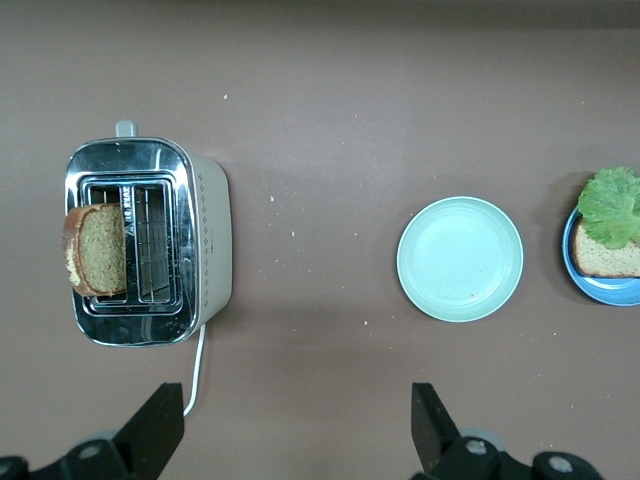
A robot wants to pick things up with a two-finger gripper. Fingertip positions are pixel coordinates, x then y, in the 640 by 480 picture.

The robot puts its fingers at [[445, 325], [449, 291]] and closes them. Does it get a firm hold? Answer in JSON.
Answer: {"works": true}

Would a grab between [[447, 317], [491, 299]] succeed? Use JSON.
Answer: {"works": false, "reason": "too_narrow"}

